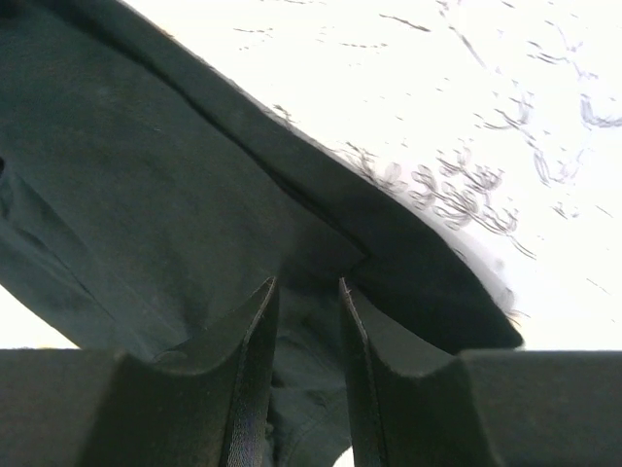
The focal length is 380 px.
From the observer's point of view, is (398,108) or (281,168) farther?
(281,168)

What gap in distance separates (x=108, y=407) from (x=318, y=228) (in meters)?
0.12

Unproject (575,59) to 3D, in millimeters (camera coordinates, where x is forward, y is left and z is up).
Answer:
(104, -73, 49)

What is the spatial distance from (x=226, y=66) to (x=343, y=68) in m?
0.05

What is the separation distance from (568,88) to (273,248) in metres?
0.11

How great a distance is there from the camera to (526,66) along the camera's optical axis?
109mm

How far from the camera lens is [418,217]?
0.468 ft

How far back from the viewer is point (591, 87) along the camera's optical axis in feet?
0.34

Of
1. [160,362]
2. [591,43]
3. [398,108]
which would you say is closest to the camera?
[160,362]

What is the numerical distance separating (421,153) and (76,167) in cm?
15.0

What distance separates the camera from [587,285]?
0.13 meters

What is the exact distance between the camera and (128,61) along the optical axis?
0.492 ft

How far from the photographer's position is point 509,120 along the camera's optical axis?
0.12 m

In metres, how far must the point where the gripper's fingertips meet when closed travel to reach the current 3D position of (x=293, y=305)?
0.02

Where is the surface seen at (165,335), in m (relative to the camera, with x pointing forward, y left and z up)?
(0.215, 0.082, -0.055)

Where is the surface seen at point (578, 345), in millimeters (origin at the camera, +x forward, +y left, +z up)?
(140, -99, -40)

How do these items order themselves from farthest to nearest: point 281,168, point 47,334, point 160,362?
point 47,334 → point 281,168 → point 160,362

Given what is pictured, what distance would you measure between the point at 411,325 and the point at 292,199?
0.07 metres

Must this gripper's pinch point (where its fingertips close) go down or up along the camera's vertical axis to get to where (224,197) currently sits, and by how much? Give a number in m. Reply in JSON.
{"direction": "up", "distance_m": 0.036}

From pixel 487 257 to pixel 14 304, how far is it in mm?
370

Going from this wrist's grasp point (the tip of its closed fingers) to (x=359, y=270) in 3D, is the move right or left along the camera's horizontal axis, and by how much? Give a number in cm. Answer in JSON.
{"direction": "right", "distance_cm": 2.0}

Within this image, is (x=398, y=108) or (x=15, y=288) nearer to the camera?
(x=398, y=108)

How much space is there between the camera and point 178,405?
0.05 metres

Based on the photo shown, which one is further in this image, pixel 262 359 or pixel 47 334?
pixel 47 334

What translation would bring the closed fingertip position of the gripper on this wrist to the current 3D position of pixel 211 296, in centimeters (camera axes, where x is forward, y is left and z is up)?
(3.1, 4.6, -0.8)

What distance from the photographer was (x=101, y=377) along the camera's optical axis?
1.31 inches

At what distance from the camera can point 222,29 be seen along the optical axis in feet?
0.46
